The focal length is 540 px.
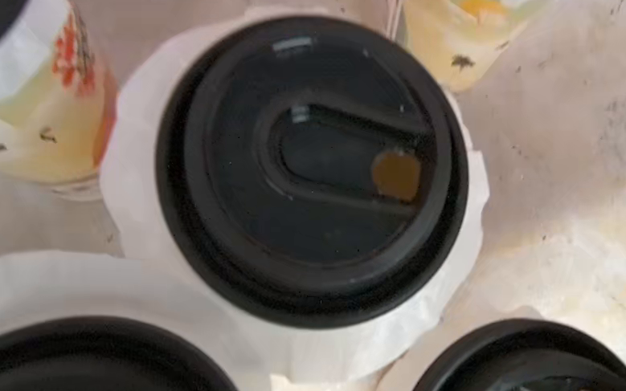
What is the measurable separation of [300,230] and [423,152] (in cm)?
4.0

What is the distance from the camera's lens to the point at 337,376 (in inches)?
6.17

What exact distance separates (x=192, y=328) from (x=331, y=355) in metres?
0.038

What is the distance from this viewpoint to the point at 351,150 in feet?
0.504

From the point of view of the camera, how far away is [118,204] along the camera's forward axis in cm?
16.9

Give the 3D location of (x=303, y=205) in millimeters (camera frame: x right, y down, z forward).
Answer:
(-1, 3, 147)

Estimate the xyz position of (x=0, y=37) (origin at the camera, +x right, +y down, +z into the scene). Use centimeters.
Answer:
(-8.1, -3.9, 17.4)

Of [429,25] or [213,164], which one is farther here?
[429,25]

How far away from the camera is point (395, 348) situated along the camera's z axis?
159 millimetres

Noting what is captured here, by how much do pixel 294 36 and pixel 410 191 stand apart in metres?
0.051

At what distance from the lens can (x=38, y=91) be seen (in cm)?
21.4

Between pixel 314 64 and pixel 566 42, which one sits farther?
pixel 566 42

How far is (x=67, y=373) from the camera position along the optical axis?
137 mm

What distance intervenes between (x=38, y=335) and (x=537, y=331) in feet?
0.435

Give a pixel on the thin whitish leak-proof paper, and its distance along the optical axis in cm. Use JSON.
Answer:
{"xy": [132, 162], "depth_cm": 16.9}

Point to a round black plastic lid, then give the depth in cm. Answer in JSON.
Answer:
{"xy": [312, 169], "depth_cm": 15.2}

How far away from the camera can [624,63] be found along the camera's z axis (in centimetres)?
37.5

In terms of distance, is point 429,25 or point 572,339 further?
point 429,25

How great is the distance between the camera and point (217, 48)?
16.7 centimetres
